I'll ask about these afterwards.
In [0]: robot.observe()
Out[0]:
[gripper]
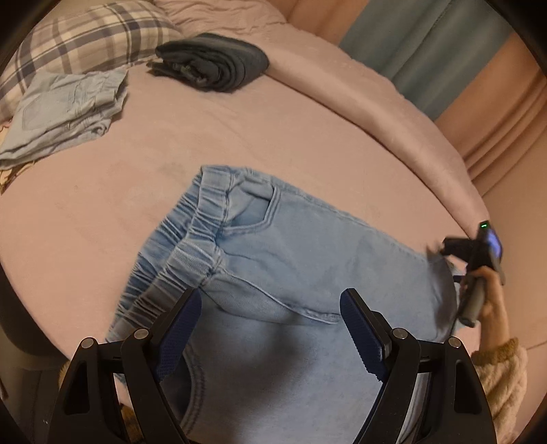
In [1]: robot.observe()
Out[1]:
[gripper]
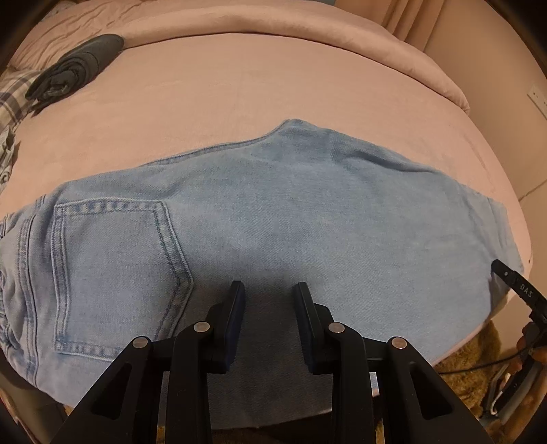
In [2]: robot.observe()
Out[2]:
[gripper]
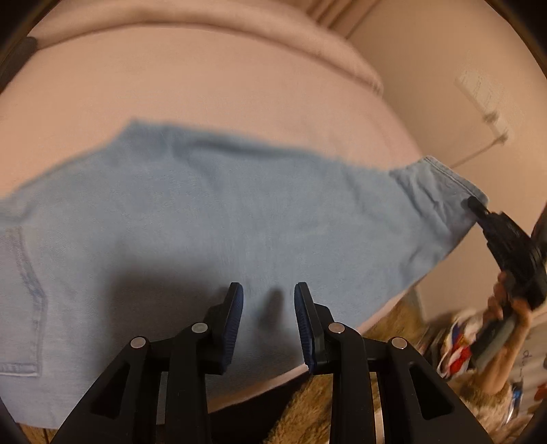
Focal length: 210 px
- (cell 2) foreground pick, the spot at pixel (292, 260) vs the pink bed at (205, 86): spot at pixel (292, 260)
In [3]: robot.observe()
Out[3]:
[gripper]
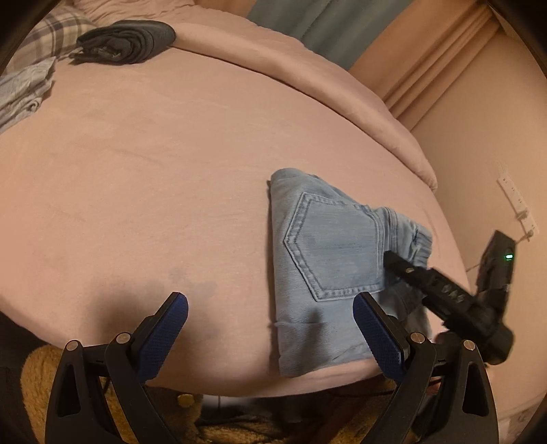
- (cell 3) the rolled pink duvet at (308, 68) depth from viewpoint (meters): 0.503
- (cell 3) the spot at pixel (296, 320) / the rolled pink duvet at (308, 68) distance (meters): 0.685
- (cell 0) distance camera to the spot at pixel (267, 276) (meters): 0.196
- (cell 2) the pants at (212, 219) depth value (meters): 0.130
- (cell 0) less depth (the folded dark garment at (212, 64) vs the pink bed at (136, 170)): pink bed
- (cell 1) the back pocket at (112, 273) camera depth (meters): 0.100
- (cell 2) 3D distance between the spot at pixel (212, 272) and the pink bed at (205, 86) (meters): 0.214
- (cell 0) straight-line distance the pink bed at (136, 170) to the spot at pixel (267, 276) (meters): 0.194
